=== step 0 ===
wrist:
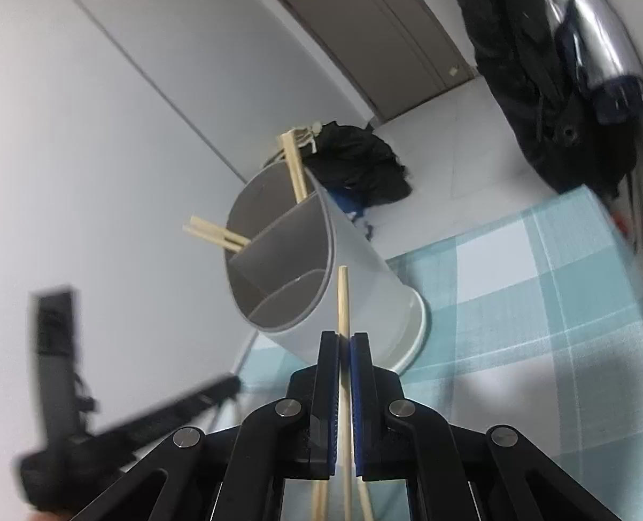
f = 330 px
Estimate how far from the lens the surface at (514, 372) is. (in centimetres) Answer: About 18.1 cm
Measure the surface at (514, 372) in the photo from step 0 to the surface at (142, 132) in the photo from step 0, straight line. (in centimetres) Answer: About 137.8 cm
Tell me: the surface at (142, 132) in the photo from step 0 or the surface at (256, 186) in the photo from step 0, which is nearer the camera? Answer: The surface at (256, 186) in the photo from step 0
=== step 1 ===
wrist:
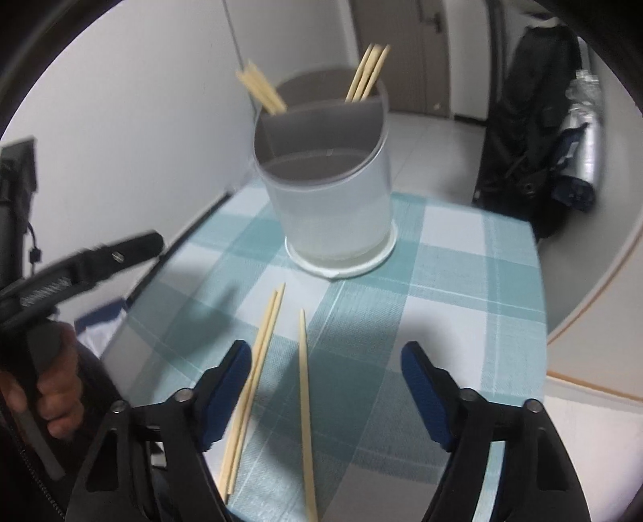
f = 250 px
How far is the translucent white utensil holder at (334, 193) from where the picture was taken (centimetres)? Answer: About 15.9 cm
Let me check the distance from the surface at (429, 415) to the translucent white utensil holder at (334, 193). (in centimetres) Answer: About 14.0 cm
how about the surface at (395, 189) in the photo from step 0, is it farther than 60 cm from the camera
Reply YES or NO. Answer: YES
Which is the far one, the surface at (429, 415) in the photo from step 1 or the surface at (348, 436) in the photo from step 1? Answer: The surface at (348, 436) in the photo from step 1
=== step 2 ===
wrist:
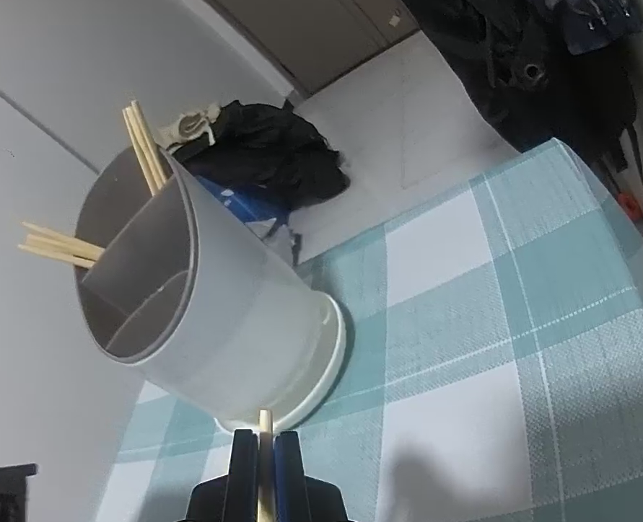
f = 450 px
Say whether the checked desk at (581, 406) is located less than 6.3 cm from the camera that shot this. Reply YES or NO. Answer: NO
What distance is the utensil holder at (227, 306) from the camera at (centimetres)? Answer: About 21.6 cm
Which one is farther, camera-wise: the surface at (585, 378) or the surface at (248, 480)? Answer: The surface at (585, 378)
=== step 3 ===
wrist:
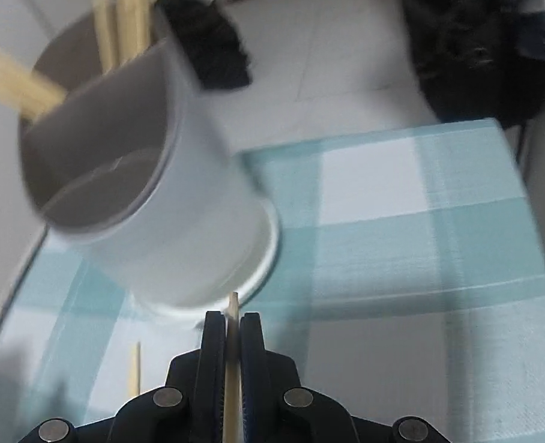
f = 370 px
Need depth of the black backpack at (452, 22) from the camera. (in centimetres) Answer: About 30.0 cm
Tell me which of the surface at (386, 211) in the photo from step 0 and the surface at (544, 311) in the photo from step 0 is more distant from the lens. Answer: The surface at (386, 211) in the photo from step 0
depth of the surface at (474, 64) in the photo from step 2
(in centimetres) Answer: About 37.7 cm
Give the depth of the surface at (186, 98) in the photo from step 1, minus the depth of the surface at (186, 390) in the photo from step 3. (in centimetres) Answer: 64.2 cm
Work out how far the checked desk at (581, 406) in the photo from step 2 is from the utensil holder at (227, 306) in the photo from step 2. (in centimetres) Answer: About 17.0 cm
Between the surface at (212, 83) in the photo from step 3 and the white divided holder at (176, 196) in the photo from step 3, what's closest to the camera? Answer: The white divided holder at (176, 196) in the photo from step 3
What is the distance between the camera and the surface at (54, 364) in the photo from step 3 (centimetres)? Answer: About 24.3 cm
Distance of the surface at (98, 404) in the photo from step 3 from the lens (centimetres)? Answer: About 21.0 cm
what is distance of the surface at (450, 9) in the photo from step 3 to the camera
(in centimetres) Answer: About 29.4 cm
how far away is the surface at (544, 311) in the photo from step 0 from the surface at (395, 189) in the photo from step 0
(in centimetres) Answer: About 121.7 cm
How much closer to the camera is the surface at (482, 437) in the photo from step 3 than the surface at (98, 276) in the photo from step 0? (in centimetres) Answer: 75.9 cm
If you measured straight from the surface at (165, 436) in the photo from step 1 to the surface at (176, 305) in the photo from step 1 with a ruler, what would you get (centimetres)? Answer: About 23.0 cm
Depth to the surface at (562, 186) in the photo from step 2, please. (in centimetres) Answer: About 23.8 cm
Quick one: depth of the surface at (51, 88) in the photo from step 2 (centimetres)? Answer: About 126.5 cm
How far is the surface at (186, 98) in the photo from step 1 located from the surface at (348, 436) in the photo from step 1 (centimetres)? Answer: About 122.7 cm
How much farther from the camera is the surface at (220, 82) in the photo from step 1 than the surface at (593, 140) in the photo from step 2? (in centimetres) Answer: 44.7 cm
